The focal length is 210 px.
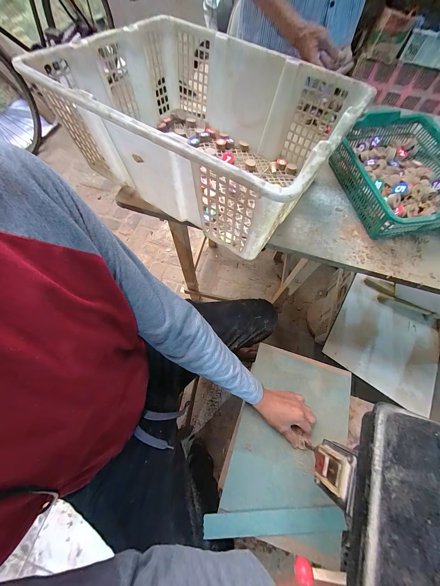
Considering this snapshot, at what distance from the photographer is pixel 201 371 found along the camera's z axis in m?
0.395

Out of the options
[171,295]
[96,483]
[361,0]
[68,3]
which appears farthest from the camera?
[68,3]

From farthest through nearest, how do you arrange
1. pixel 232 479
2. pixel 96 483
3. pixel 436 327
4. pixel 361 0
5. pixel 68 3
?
pixel 68 3, pixel 436 327, pixel 361 0, pixel 232 479, pixel 96 483

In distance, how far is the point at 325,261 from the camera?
16.18 inches

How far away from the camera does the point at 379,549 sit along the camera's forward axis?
0.140 metres

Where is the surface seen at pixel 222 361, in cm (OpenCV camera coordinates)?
(0.5, 13.1, 40.0)

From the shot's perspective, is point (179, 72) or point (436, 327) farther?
point (436, 327)

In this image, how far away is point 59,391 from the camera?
0.186m

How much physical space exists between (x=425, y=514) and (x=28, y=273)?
12.14 inches

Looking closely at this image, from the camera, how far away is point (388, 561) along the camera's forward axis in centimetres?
13.4

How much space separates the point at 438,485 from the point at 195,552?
0.331m

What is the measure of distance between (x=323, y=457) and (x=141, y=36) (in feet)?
2.476

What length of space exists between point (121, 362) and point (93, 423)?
7.4cm

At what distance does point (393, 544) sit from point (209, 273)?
45.82 inches

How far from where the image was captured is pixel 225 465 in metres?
0.577

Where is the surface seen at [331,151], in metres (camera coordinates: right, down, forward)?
(0.136, -0.174, 0.255)

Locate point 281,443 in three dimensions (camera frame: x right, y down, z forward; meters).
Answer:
(0.137, 0.338, 0.467)

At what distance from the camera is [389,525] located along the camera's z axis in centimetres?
14.2

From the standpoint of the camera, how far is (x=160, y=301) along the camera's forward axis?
30.7cm

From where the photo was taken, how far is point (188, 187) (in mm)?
321

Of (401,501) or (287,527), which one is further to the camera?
(287,527)

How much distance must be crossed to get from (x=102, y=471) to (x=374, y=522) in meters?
0.432

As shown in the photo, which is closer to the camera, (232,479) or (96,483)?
(96,483)
